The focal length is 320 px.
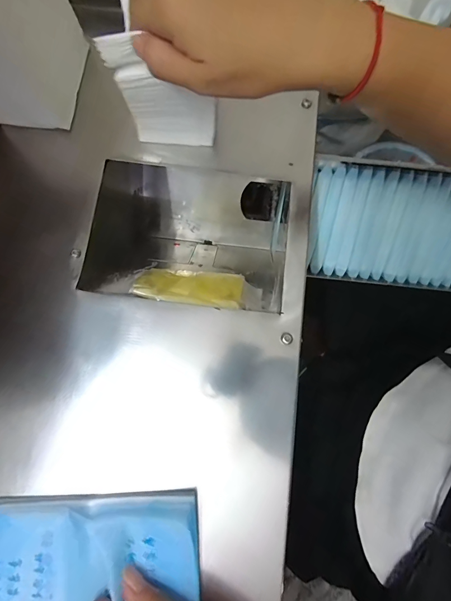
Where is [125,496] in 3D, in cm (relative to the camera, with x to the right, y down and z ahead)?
(-7.3, 14.3, 23.7)

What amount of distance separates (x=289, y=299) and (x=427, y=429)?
0.612 feet

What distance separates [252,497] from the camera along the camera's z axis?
458 mm

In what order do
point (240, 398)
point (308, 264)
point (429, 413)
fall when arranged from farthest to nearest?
point (240, 398) → point (308, 264) → point (429, 413)

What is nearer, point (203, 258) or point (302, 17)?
point (302, 17)

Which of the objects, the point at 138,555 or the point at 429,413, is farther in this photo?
the point at 429,413

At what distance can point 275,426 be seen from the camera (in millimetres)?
510

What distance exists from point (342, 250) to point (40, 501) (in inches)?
14.49

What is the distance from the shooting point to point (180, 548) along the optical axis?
22.8cm

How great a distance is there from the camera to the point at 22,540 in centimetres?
22.6

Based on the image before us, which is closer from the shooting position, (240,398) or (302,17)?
(302,17)

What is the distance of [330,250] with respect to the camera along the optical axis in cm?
37.9

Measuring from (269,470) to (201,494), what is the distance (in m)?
0.111

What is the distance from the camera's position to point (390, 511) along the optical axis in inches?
11.98

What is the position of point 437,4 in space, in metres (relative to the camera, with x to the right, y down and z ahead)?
(0.310, -0.432, 0.473)

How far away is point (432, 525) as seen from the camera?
10.61 inches

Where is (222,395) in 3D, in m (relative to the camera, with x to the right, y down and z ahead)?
(-0.004, 0.149, 0.506)

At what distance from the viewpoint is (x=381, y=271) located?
1.244 ft

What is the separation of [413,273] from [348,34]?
0.923ft

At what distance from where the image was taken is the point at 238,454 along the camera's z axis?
0.480m

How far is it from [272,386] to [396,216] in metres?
0.309

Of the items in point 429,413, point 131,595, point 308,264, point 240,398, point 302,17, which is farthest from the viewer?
point 240,398

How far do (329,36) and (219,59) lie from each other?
0.061 meters
